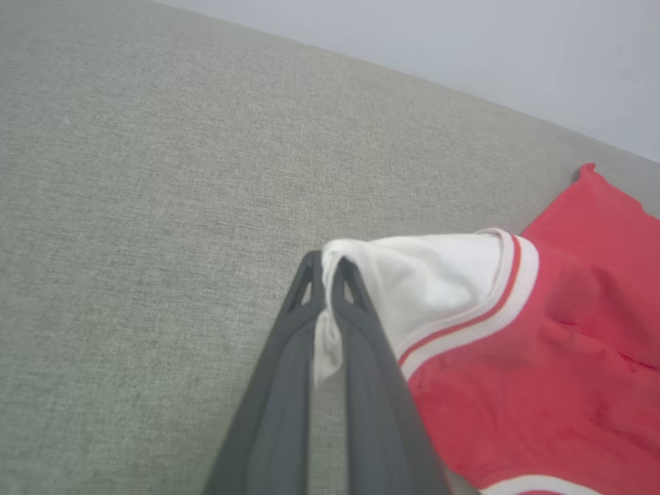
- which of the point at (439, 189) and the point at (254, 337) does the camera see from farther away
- The point at (439, 189)
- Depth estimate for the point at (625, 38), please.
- 52.8 cm
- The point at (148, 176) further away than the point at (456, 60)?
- Nope
